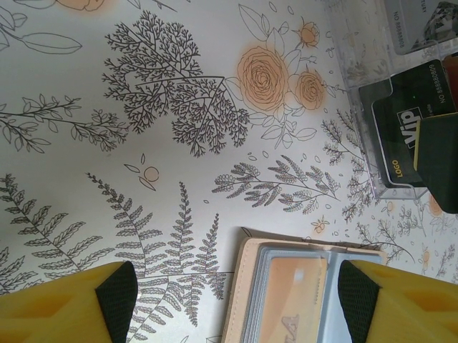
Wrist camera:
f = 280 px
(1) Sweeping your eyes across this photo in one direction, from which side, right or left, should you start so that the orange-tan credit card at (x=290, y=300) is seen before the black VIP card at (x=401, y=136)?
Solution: Left.
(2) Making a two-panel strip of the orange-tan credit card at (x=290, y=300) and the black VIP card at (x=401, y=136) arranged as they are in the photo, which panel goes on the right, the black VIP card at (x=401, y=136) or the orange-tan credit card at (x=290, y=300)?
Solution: The black VIP card.
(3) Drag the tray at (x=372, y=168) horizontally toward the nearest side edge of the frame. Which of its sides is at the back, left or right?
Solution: Left.
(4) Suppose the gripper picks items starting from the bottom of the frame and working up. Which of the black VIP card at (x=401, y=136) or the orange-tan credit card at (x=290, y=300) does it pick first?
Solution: The orange-tan credit card.
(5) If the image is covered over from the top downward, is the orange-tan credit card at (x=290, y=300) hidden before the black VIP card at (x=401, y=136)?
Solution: No.
